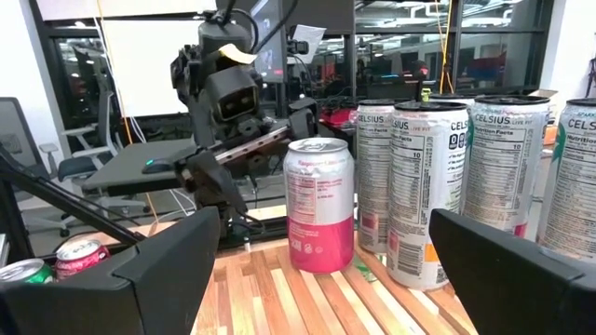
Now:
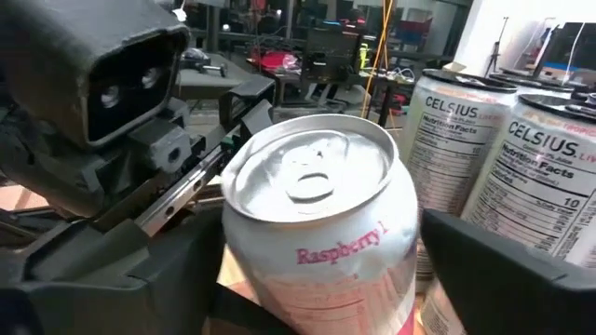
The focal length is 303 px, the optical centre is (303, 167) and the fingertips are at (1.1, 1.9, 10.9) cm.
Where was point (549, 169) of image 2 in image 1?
[402, 139]
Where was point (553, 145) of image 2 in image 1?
[400, 125]
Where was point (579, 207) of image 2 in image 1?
[421, 157]
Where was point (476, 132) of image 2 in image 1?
[387, 131]
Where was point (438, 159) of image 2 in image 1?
[371, 152]
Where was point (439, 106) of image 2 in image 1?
[363, 119]
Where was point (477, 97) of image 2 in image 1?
[385, 110]
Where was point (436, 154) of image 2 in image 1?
[370, 149]
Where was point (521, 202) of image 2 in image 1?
[398, 161]
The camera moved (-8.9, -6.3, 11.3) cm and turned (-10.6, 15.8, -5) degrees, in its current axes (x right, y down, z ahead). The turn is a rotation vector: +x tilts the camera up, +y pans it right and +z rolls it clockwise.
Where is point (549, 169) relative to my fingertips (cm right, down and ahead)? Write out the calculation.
In image 1: (402, 139)
Lens distortion: small
Without the rotation = (402, 139) rotated by (10.6, -15.8, 5) degrees = (321, 89)
Shift in x = 321 - 549 = -228 px
Pixels from centre = 321 - 303 = 18 px
Depth = (focal length × move right - pixels from centre × move ahead) / shift = (303 × (-8.9) - 18 × 11.3) / (-228) = (-2696.7 - 203.4) / (-228) = -2900.1 / (-228) = 12.7 cm
Right of the camera ≈ 10.5 cm
Down from the camera ≈ 0.1 cm
Offset = (right, down, depth) - fingertips = (10.5, 0.1, 12.7) - (1.1, 1.9, 10.9) = (9.4, -1.8, 1.8) cm
Between the fingers? no
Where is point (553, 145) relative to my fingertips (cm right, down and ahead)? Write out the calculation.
In image 1: (400, 125)
Lens distortion: small
Without the rotation = (400, 125) rotated by (10.6, -15.8, 5) degrees = (321, 74)
Shift in x = 321 - 553 = -232 px
Pixels from centre = 321 - 303 = 18 px
Depth = (focal length × move right - pixels from centre × move ahead) / shift = (303 × (-8.9) - 18 × 11.3) / (-232) = (-2696.7 - 203.4) / (-232) = -2900.1 / (-232) = 12.5 cm
Right of the camera = (x - centre x) × depth / focal length = (553 - 303) × 12.5 / 303 = 10.3 cm
Down from the camera = (y - centre y) × depth / focal length = (145 - 167) × 12.5 / 303 = -0.9 cm
Offset = (right, down, depth) - fingertips = (10.3, -0.9, 12.5) - (1.1, 1.9, 10.9) = (9.2, -2.8, 1.6) cm
Between the fingers? no
